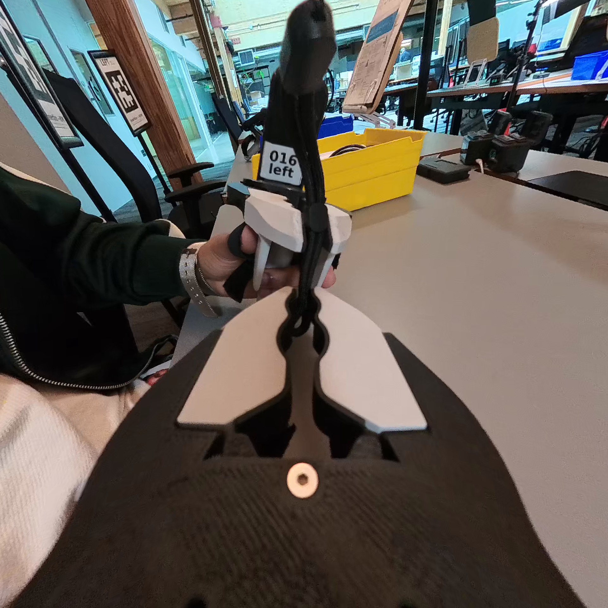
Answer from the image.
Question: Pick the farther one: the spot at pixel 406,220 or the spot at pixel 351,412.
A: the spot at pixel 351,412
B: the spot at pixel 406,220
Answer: B: the spot at pixel 406,220

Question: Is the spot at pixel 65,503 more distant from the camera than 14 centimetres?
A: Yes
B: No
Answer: A: Yes

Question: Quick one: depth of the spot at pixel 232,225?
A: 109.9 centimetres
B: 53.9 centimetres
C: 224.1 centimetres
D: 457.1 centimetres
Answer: B: 53.9 centimetres

